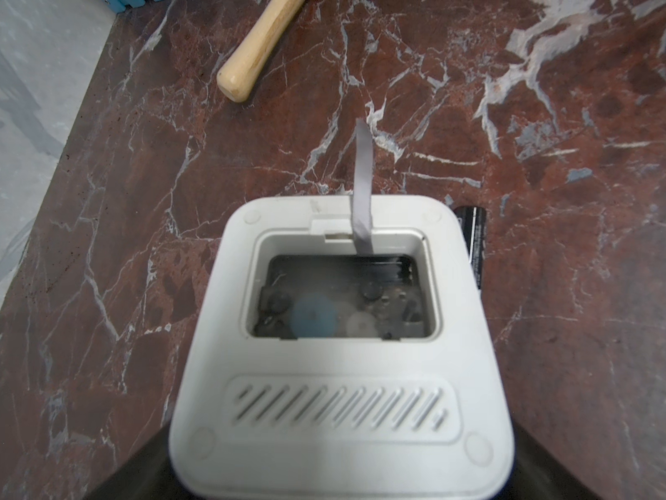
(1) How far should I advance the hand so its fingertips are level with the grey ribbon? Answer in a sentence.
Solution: The grey ribbon lies ahead of the gripper tips, along the gripper axis, by 1.2 in.
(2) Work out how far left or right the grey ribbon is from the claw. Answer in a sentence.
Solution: Compared with the fingertips, the grey ribbon sits off to the side by 0.3 in to the right.
